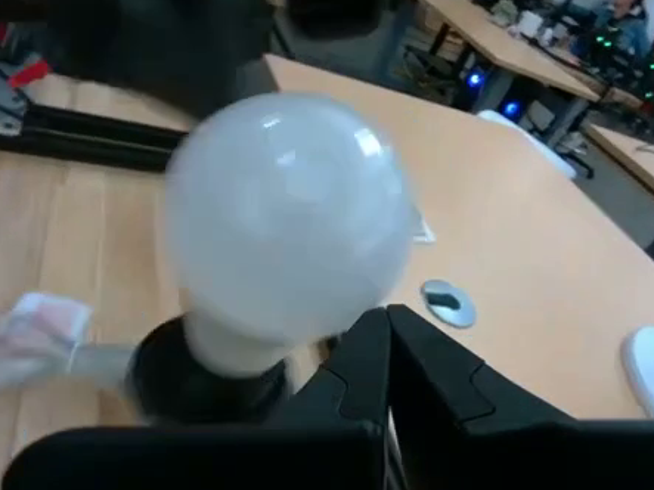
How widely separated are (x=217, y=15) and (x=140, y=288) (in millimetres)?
348

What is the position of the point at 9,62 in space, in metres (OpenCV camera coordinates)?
(-0.352, -0.203, 0.547)

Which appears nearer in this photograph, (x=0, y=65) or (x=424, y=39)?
(x=0, y=65)

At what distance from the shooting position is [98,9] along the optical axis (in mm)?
139

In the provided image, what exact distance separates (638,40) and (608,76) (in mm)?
436

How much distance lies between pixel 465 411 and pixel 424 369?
1.3cm

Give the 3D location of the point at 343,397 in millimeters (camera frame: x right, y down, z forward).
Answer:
(2, 20, 64)

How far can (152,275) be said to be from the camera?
45.6 cm

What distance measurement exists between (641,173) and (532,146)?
0.36 meters

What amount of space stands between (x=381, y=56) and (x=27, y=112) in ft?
10.79

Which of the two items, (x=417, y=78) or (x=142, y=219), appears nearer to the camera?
(x=142, y=219)

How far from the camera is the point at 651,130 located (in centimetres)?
361.2

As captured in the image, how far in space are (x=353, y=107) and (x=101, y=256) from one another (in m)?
0.67

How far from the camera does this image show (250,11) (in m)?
0.15

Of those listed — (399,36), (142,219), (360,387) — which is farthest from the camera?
(399,36)

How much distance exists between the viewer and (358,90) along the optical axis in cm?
107.1

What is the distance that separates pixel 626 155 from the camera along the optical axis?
1.39 metres

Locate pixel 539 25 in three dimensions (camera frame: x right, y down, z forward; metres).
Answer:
(1.316, -1.356, 2.891)

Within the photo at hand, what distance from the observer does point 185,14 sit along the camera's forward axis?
137 mm

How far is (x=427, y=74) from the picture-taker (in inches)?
141.17

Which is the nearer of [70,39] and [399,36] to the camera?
[70,39]

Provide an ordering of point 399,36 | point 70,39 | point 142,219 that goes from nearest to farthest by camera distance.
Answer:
point 70,39
point 142,219
point 399,36

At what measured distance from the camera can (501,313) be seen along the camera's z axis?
23.95 inches
